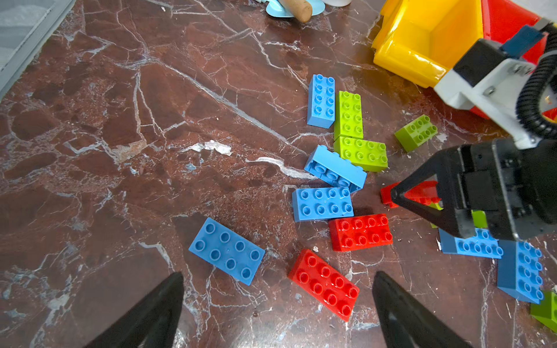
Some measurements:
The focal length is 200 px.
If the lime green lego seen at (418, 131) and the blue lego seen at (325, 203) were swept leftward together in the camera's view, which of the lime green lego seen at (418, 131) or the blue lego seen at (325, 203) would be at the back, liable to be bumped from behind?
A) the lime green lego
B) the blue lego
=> A
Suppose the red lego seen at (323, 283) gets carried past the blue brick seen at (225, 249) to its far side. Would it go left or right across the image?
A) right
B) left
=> B
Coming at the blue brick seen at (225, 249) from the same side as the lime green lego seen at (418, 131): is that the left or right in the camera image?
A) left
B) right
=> B
